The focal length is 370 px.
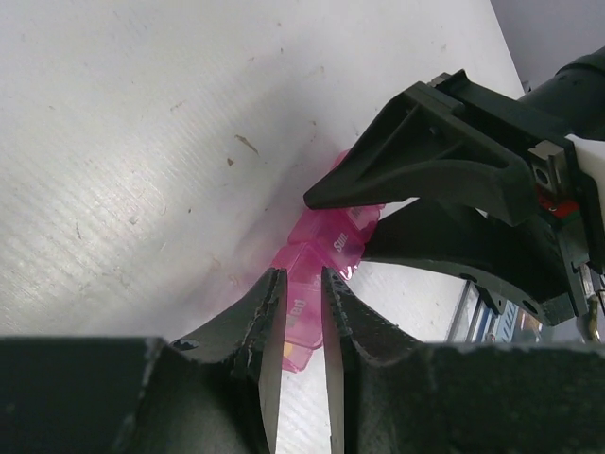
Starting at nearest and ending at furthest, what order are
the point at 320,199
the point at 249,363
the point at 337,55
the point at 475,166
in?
the point at 249,363 < the point at 475,166 < the point at 320,199 < the point at 337,55

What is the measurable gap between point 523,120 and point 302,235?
112mm

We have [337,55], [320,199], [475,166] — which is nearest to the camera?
[475,166]

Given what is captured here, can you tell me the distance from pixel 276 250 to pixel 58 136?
11.2cm

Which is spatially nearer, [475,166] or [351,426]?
[351,426]

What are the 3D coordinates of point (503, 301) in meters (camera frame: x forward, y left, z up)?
(0.399, -0.217, -0.076)

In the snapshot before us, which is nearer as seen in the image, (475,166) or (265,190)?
(475,166)

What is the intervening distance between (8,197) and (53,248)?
2.2 cm

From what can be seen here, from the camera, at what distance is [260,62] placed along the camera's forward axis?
213 millimetres

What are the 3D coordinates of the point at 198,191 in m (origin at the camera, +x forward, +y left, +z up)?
(0.178, 0.050, 0.019)

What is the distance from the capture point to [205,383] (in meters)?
0.05

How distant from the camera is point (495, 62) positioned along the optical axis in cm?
48.2

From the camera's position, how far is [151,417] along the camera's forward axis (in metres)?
0.03

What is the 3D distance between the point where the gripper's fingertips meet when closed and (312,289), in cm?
4.0

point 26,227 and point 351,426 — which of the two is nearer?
point 351,426

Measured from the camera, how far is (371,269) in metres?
0.26

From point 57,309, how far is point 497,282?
0.18 meters

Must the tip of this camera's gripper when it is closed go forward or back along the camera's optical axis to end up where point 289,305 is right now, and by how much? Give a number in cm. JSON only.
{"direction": "forward", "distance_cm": 3.3}

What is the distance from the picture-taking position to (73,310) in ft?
0.45

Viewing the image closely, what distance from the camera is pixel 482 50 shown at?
0.46 meters

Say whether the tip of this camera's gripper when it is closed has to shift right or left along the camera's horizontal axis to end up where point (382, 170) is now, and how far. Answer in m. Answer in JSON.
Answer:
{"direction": "right", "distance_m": 0.039}

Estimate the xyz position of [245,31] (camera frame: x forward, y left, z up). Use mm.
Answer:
(208, 33, 112)

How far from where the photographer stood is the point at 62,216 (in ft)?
0.46

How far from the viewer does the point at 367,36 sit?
0.949 ft

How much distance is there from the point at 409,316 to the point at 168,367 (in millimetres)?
270

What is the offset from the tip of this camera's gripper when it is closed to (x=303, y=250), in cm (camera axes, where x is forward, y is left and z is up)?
(4.1, 0.0, 0.8)

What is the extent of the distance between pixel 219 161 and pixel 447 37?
329mm
